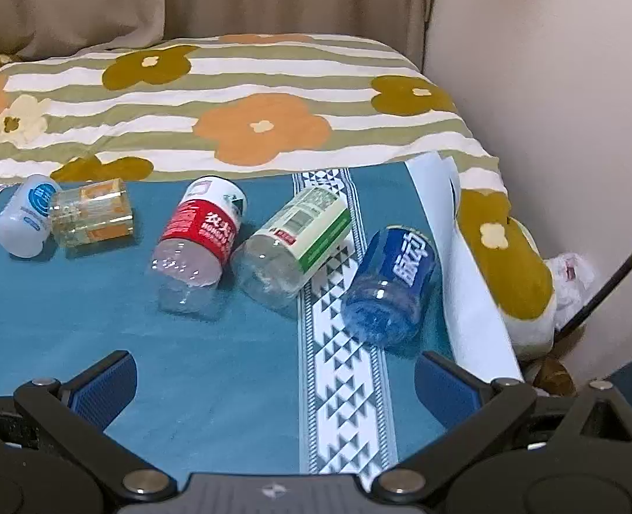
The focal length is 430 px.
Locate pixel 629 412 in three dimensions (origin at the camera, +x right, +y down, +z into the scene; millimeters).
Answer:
(66, 32, 69)

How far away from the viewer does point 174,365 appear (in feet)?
1.100

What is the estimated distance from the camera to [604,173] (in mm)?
681

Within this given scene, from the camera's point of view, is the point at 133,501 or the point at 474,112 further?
the point at 474,112

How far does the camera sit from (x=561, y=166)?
808mm

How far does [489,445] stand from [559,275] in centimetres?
83.4

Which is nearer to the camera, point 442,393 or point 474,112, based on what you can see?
point 442,393

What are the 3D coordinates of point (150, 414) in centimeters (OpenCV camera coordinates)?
(-12.6, 12.3, 30.4)

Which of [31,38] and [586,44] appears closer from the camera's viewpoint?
[586,44]

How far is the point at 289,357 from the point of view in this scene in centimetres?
35.0

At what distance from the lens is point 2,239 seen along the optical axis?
0.368m

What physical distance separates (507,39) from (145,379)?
106.9cm

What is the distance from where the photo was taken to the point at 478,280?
34.3 cm

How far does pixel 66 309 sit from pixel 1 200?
231mm

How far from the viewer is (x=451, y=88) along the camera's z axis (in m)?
1.258

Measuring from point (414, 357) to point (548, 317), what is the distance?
36.6 centimetres

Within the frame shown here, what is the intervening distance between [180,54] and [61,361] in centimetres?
103.3

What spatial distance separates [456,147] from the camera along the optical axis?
2.692 feet

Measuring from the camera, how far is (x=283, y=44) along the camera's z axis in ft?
3.832

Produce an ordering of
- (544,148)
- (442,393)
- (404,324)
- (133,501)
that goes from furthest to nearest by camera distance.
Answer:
(544,148)
(404,324)
(442,393)
(133,501)

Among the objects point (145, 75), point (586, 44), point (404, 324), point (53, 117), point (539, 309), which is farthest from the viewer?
point (145, 75)

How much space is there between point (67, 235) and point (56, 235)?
0.014 meters

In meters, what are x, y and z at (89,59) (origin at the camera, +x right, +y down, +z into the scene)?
(-0.673, -0.602, 1.095)
